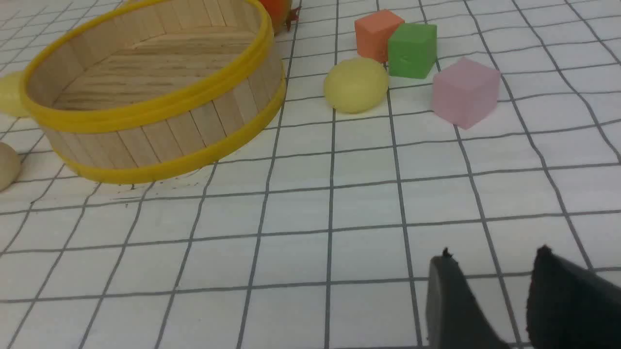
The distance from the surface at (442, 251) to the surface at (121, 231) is 23 centimetres.
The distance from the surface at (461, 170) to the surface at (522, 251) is 7 centimetres.
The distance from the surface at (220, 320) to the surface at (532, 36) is 37 centimetres.
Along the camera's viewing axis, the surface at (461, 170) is 31 centimetres out.
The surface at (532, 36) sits 41 centimetres from the camera.
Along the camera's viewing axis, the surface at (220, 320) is 26 centimetres out.
